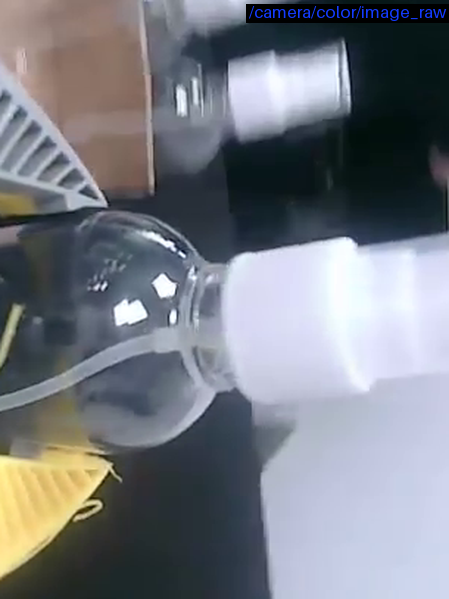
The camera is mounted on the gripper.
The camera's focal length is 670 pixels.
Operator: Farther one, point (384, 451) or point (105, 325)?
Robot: point (384, 451)
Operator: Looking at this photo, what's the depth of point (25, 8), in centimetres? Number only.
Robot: 28.5
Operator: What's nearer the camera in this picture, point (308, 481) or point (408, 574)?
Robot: point (408, 574)
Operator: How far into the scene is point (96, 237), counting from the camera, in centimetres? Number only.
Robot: 11.1
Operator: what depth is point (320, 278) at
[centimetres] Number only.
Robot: 9.3
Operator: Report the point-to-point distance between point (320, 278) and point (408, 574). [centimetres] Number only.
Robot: 96.7
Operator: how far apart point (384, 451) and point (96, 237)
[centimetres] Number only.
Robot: 119.1
